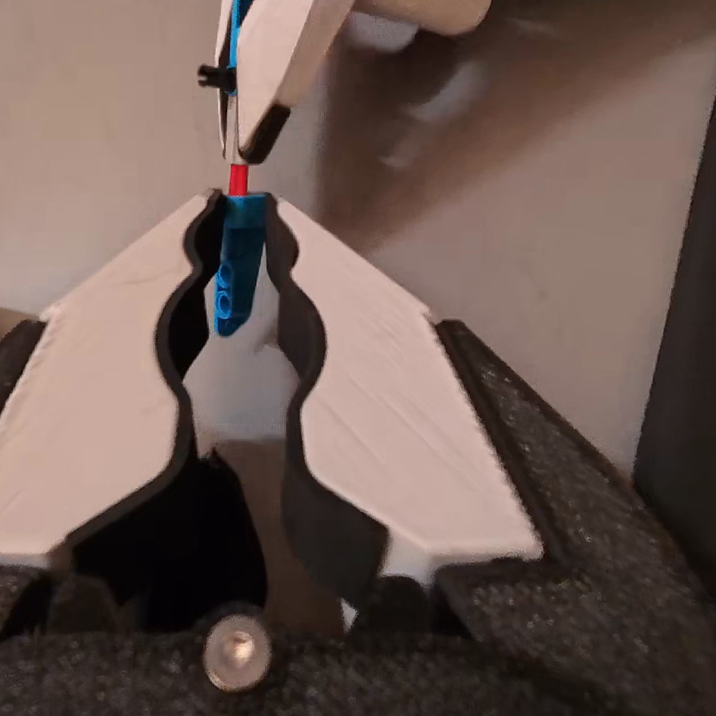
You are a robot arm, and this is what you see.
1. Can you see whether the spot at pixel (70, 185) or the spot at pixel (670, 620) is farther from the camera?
the spot at pixel (70, 185)
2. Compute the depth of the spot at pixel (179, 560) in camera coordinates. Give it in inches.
about 6.1 inches
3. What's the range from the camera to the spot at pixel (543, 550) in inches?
about 2.9 inches
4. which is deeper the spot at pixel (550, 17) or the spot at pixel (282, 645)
the spot at pixel (550, 17)
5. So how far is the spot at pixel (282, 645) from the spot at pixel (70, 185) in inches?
about 6.8 inches
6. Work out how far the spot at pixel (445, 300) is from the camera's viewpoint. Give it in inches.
about 6.9 inches
